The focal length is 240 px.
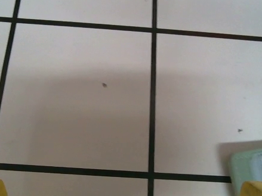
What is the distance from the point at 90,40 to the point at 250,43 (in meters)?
0.115

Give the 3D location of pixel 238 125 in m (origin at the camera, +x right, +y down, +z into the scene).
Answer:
(0.071, 0.018, 0.158)

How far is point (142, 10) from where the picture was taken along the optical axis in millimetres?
176

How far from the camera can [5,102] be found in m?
0.148

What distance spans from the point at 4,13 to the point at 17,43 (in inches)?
1.03

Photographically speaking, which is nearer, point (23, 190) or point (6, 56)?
point (23, 190)

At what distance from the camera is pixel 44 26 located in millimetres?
165

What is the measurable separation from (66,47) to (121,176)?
94 millimetres

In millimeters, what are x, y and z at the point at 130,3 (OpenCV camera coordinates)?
(-1, -69, 176)

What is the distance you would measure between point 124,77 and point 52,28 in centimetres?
6.2

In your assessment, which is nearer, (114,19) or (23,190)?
(23,190)

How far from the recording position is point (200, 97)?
16.1cm

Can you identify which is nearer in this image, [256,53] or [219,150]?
[219,150]

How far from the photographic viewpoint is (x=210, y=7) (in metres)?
0.181

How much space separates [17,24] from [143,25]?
89 mm

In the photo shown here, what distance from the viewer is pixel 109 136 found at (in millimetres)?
148

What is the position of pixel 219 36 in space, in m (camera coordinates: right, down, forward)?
(0.064, -0.044, 0.175)

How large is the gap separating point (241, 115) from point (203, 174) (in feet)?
0.158

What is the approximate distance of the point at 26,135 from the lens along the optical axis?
0.470ft

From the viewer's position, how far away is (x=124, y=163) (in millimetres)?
144

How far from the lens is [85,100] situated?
0.502 feet
